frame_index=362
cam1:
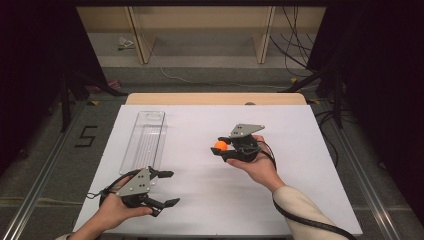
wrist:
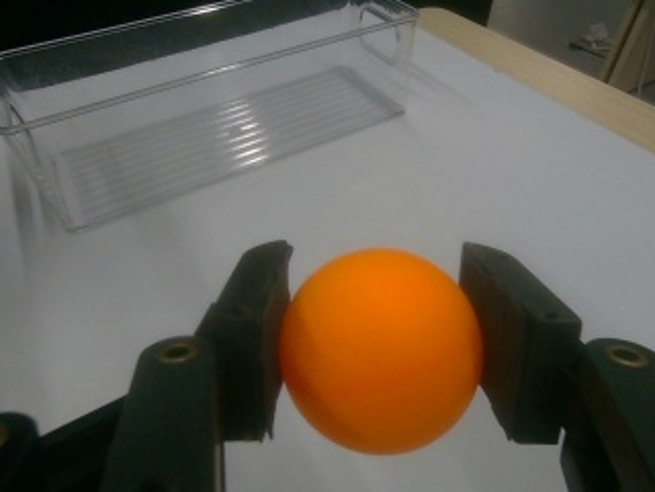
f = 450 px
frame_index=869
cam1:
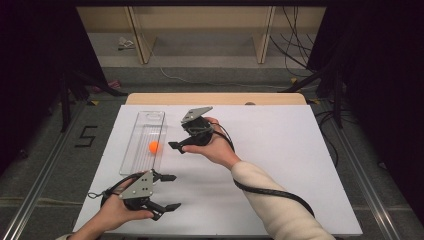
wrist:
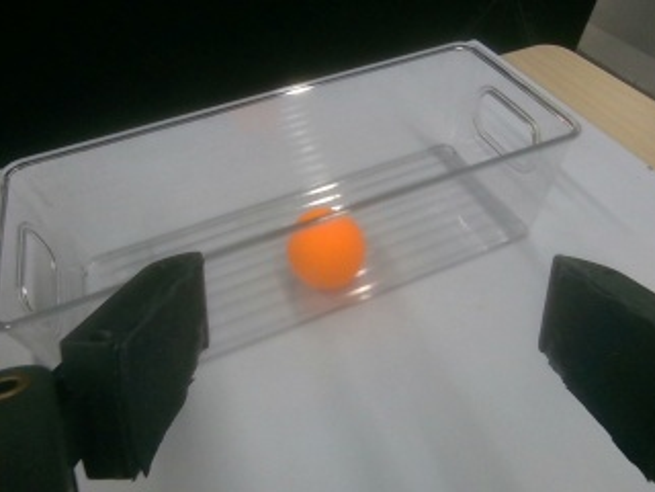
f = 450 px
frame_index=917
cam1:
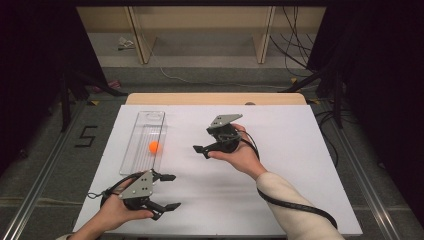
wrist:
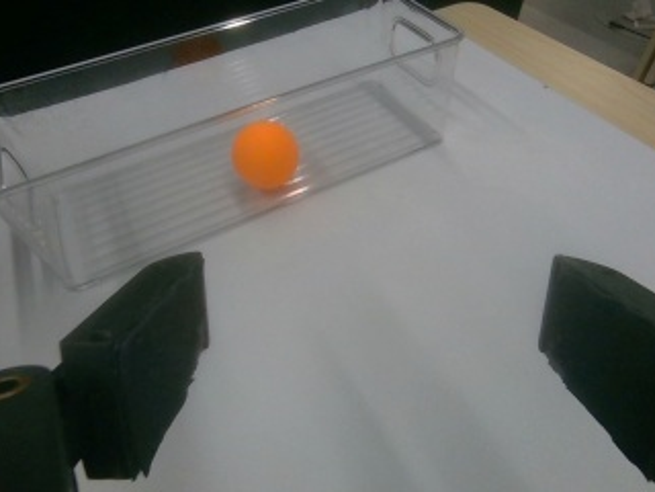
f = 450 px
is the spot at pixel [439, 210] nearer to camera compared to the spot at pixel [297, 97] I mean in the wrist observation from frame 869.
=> Yes.
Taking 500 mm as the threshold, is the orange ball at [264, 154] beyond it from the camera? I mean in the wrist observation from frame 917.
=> No.
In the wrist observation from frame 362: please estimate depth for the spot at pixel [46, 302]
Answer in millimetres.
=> 234
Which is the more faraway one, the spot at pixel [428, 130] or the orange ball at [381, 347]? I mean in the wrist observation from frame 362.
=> spot at pixel [428, 130]
